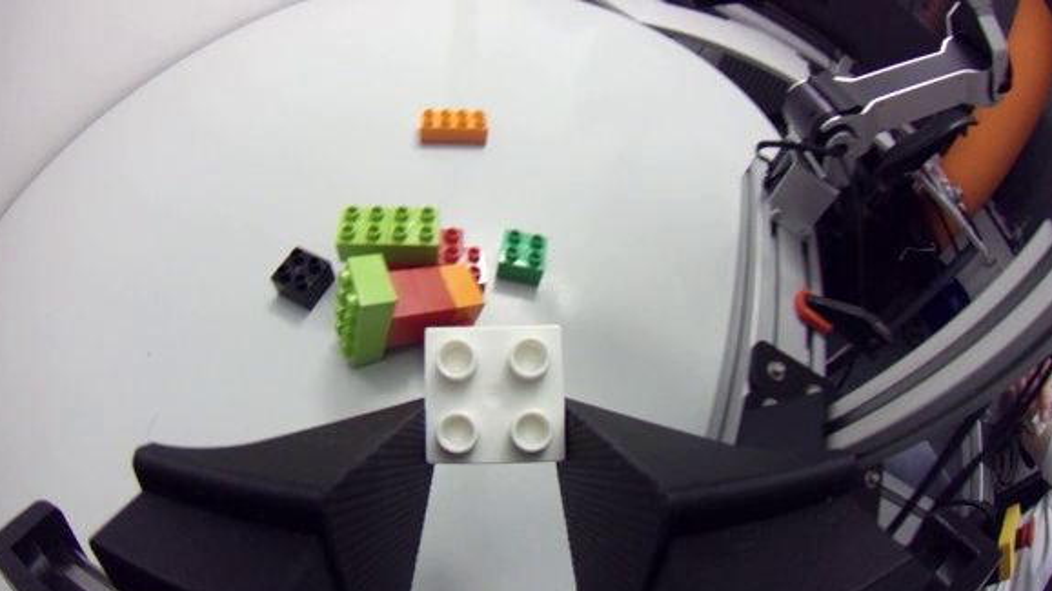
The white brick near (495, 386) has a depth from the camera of 9.2 centimeters.
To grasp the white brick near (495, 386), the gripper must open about 3.3 centimeters.
